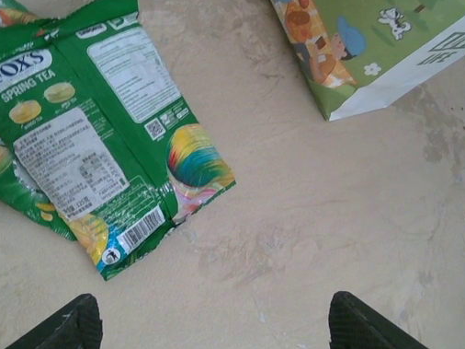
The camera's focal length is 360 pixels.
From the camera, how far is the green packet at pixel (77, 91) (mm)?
225 mm.
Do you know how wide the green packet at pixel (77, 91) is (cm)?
16.3 cm.
